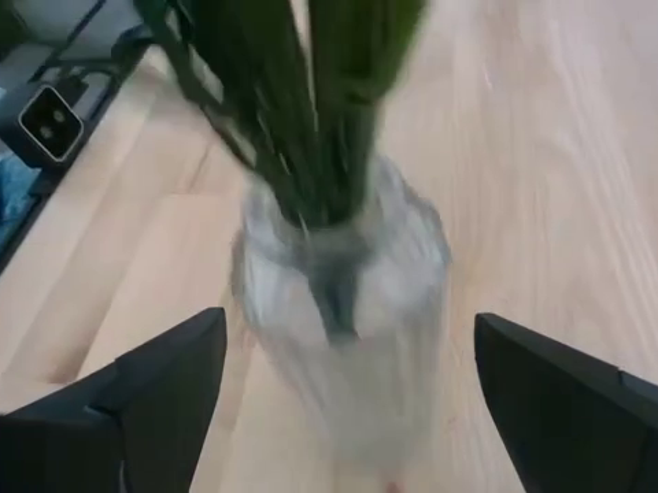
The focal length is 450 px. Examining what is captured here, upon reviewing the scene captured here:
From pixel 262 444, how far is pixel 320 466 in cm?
2.8

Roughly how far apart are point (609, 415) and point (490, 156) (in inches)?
8.79

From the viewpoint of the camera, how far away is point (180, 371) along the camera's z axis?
0.245ft

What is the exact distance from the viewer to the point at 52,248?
0.285 meters

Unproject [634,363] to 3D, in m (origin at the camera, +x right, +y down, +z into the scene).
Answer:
(0.128, 0.049, 0.190)

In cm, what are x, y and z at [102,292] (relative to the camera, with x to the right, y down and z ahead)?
(-13.5, 2.7, 25.7)

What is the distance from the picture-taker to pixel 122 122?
35.3 cm

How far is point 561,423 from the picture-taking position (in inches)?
2.98

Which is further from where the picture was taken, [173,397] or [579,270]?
[579,270]

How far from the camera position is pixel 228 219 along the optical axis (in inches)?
10.76

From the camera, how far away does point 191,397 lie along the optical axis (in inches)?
3.17

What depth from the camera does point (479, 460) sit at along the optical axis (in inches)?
7.02

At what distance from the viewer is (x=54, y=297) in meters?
0.261

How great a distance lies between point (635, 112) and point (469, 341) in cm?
18.1

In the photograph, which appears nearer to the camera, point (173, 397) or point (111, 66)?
point (173, 397)

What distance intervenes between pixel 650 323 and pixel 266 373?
17.4cm

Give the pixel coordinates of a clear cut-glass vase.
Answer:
(343, 274)
